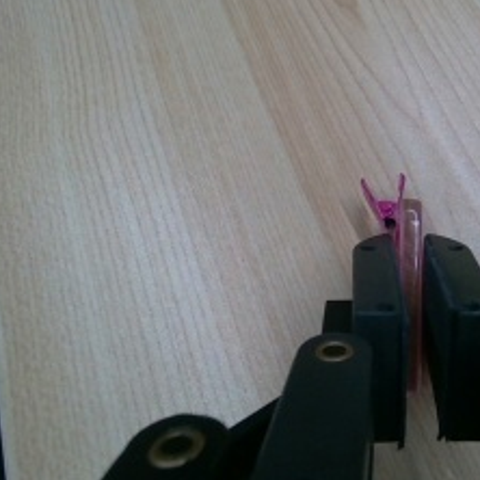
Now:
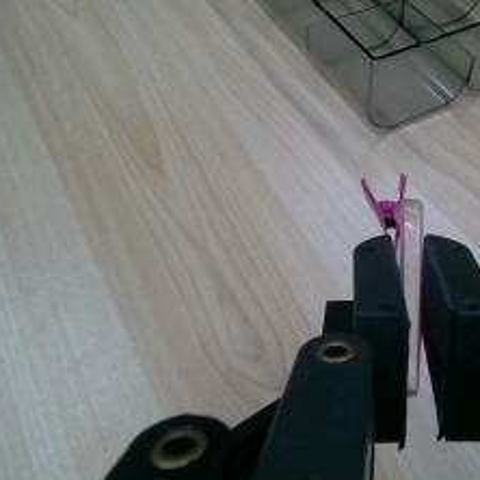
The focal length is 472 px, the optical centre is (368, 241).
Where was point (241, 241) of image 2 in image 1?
[471, 121]
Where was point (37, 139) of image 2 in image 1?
out of view
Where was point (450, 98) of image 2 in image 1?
out of view
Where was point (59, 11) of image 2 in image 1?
out of view
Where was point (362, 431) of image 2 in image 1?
on the gripper
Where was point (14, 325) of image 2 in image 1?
[173, 196]
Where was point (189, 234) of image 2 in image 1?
[398, 103]
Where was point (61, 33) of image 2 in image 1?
out of view
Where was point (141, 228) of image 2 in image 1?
[333, 87]
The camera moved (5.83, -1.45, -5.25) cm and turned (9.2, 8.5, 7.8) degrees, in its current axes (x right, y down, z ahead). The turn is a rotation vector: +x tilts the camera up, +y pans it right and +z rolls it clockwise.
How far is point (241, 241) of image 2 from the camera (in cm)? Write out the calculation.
Same point in image 1: (471, 121)
Lens distortion: small
With the camera's turn undone = (471, 121) rotated by (-9.2, -8.5, -7.8) degrees = (386, 193)
Disparity in x = 386 - 241 = 145 px
Pixels from centre = 386 - 368 = 18 px
Depth = (focal length · move right - pixels from centre · move ahead) / disparity = (472 · 5.83 - 18 · (-5.25)) / 145 = (2751.76 - (-94.5)) / 145 = 2846.26 / 145 = 19.6 cm
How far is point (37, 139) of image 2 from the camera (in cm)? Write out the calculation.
Same point in image 1: out of view, so can't triangulate
Depth by eye ≈ 21.9 cm
